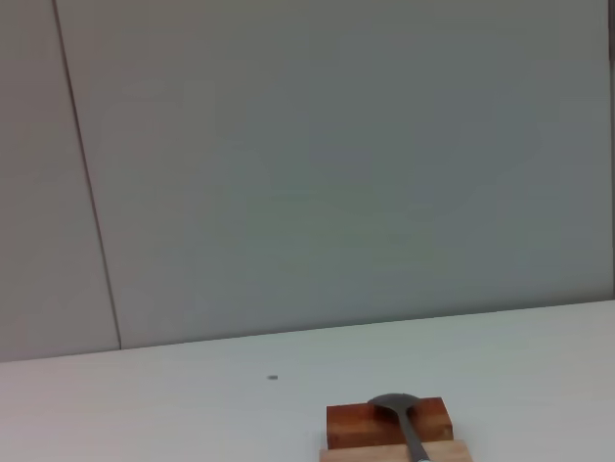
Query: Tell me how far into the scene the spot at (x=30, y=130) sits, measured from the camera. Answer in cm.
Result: 44.7cm
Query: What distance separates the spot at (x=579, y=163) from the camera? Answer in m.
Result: 0.454m
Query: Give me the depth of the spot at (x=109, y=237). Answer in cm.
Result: 46.8cm
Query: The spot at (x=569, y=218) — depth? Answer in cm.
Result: 46.4cm
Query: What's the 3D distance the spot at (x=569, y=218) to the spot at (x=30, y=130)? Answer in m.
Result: 0.413m
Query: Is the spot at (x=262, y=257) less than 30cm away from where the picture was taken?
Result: No
